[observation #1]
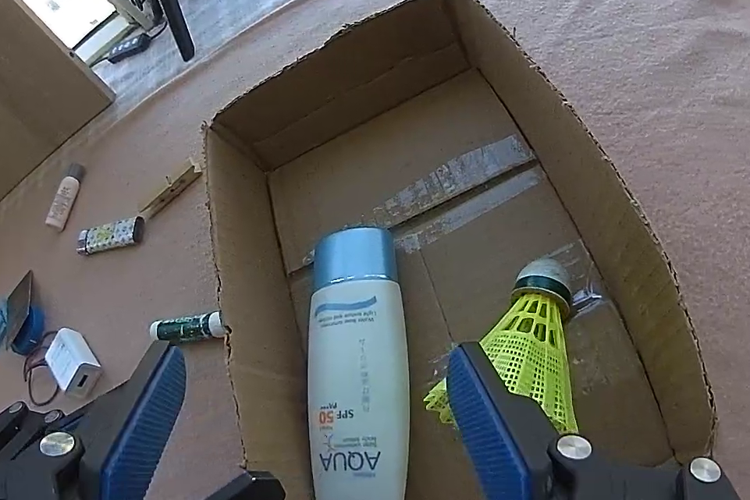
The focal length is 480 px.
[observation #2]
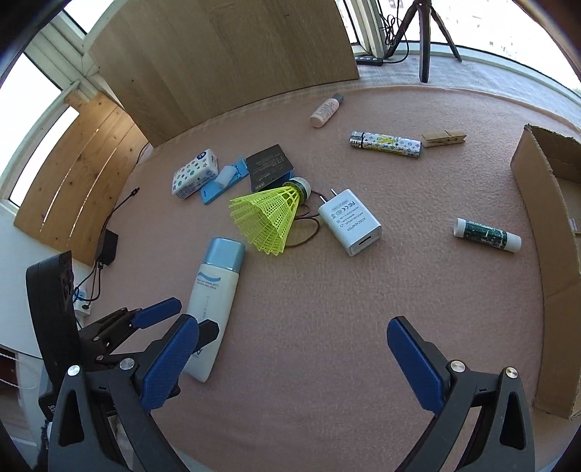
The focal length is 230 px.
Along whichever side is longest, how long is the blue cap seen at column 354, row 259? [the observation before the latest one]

4.0cm.

